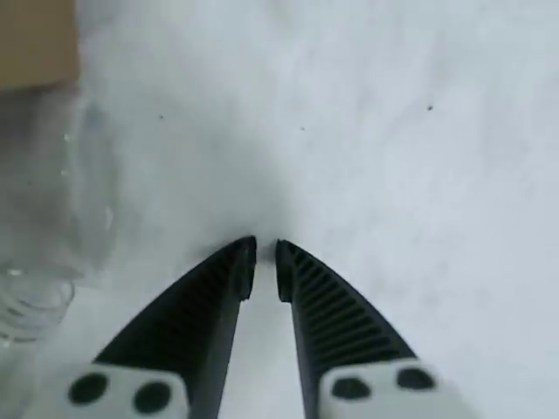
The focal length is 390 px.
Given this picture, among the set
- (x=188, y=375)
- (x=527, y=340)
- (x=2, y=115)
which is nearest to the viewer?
(x=188, y=375)

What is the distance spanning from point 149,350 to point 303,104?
0.239ft

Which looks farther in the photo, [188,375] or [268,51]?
[268,51]

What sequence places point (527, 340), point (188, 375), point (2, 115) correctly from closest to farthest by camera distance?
1. point (188, 375)
2. point (2, 115)
3. point (527, 340)

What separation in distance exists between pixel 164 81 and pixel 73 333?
0.088 metres

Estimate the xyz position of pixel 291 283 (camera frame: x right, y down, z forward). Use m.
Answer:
(0.001, 0.021, 0.110)

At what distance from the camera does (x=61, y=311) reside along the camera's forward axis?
0.128 m

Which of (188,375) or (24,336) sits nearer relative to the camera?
(188,375)

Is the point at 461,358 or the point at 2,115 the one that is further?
the point at 461,358

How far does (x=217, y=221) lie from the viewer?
12.0 centimetres

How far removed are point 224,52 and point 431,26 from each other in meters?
0.055

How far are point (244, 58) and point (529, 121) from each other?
8.4 centimetres

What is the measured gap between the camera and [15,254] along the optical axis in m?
0.120

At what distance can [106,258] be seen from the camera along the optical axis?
12.3 cm

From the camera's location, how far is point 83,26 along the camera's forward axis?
3.95 inches

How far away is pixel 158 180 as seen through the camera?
0.377 feet

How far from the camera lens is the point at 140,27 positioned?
0.101 m

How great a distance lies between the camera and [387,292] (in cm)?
13.3

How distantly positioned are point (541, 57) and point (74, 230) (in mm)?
143

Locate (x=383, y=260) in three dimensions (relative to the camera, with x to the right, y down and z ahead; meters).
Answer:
(0.031, 0.017, 0.128)

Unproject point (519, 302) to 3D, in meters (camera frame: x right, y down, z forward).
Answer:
(0.080, 0.032, 0.137)

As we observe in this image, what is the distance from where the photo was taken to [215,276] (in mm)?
107

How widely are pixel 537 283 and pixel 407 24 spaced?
0.097 meters
